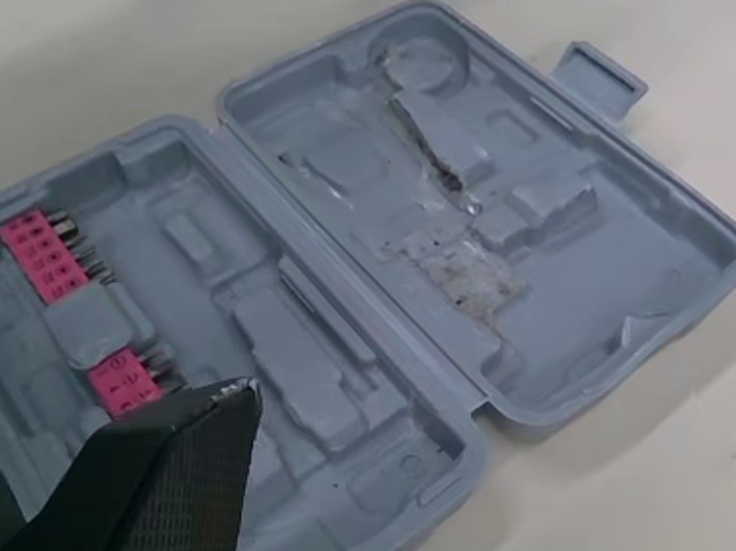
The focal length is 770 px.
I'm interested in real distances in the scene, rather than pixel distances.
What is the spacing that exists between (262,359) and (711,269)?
16.6 cm

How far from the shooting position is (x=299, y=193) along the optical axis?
1.030ft

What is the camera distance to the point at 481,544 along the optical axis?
0.23m

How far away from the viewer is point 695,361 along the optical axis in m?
0.26

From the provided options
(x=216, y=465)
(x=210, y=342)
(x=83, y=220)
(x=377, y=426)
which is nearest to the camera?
(x=216, y=465)

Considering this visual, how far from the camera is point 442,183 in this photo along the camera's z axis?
1.030ft

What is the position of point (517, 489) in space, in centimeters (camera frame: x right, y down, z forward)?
(4.8, 6.8, 23.7)

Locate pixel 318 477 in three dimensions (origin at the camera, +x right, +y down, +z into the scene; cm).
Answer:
(-1.5, 6.3, 23.9)

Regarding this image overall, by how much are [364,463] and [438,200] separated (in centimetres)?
11.8

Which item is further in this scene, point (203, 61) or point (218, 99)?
point (203, 61)

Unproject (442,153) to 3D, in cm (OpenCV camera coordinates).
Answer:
(3.2, -5.0, 31.9)

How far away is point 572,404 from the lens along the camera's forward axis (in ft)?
0.76

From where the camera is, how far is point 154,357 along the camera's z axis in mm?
270

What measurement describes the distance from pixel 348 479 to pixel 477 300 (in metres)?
0.08

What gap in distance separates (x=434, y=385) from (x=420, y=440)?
0.061 feet

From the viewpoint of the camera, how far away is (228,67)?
0.39 m

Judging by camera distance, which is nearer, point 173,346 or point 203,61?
point 173,346

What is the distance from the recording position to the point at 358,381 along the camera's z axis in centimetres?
25.5

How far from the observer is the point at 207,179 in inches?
12.75

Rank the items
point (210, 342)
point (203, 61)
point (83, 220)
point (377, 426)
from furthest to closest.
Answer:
1. point (203, 61)
2. point (83, 220)
3. point (210, 342)
4. point (377, 426)

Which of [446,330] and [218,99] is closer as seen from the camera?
[446,330]

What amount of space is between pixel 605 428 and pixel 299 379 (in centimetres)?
10.3

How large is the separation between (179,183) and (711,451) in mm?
231
